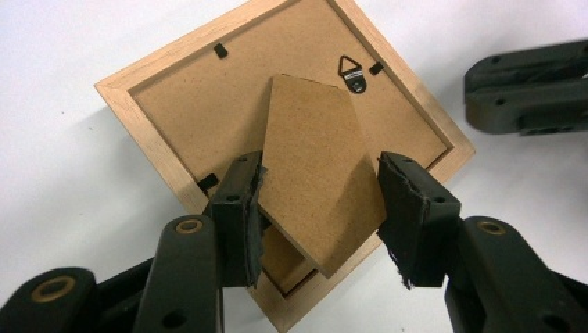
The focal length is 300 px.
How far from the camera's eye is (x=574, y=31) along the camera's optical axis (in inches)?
8.23

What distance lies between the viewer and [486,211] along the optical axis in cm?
16.5

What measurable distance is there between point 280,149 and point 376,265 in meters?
0.091

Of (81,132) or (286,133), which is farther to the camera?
(81,132)

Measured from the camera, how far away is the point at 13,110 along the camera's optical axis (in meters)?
0.146

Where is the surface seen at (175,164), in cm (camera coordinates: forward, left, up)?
(10.6, 4.2, 0.1)

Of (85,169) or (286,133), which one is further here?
(85,169)

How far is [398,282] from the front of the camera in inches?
5.86

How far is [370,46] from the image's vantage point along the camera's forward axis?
0.139 m

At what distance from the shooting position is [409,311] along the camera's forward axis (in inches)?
5.75

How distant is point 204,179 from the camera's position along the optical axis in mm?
109

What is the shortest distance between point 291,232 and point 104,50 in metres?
0.154

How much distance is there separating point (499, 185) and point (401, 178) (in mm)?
127

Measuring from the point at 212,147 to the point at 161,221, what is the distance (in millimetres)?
54

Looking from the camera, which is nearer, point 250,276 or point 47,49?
point 250,276

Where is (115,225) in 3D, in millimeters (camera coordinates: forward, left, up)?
(139, 83, -27)

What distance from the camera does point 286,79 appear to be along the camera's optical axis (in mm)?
123
